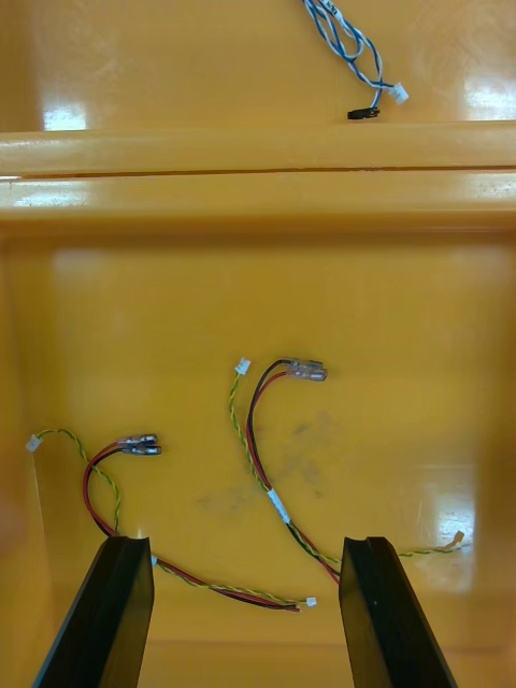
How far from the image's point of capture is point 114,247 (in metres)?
0.225

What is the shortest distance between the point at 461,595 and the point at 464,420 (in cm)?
12.0

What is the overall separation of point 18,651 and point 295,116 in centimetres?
34.0

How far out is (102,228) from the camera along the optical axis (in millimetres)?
183

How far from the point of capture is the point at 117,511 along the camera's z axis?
0.260 meters

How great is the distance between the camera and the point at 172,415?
0.804ft

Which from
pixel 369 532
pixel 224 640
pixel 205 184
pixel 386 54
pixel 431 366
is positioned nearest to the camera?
pixel 205 184

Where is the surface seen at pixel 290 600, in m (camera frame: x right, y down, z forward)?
(0.027, 0.165, 0.271)

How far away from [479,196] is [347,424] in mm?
137

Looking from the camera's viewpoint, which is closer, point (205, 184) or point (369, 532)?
point (205, 184)

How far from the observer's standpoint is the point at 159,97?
0.208m

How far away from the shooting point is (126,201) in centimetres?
15.7

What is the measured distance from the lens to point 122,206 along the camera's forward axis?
0.158 metres

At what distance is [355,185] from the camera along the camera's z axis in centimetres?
15.4

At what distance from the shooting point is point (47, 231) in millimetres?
205

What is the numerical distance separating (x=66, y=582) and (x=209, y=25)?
1.088ft

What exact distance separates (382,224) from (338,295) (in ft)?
0.177

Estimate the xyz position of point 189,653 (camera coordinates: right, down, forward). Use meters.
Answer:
(-0.039, 0.205, 0.279)

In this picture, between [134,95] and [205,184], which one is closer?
[205,184]

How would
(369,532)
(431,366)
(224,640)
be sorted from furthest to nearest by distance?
(224,640), (369,532), (431,366)

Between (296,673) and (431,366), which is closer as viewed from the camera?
(431,366)

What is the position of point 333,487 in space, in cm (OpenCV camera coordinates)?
(5.1, 8.6, 25.2)

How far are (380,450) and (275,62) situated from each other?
0.212m
